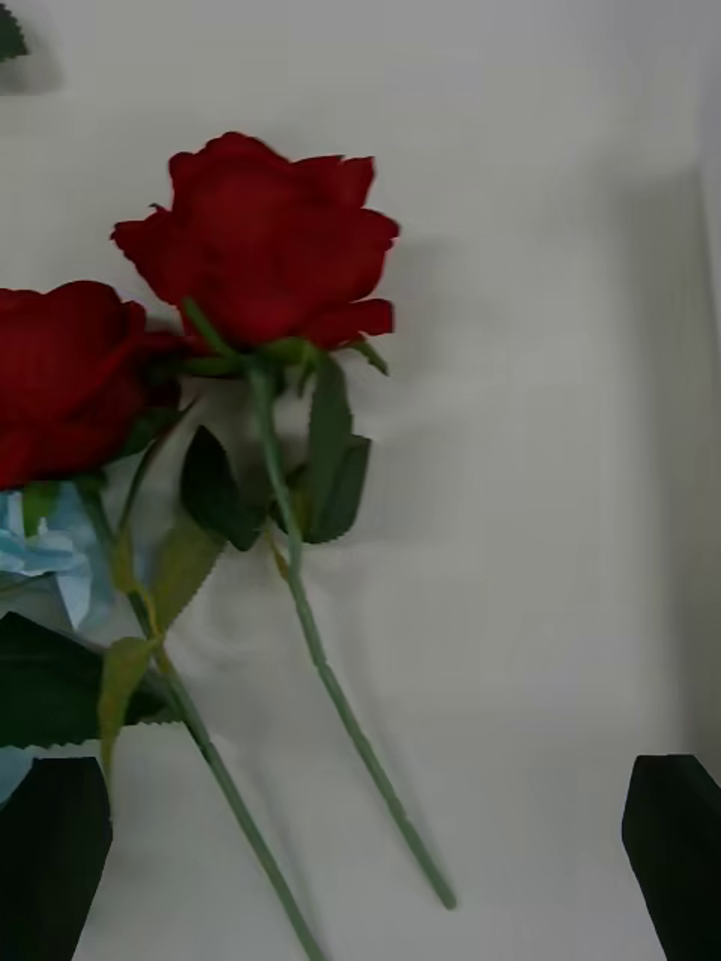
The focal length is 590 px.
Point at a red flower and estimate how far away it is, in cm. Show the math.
Position in the image: (71, 379)
Opposite edges: (84, 281), (84, 469)
Size in the image = 469 - 281 = 188 px
Actual size: about 5.8 cm
Depth = focal length * actual size / size in the image = 590 * 5.8 / 188 = 18.2 cm
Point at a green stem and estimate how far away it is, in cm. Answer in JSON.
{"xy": [262, 392], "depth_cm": 19.5}
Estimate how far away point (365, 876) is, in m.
0.26
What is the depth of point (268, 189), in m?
0.16
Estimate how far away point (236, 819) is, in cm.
25.6
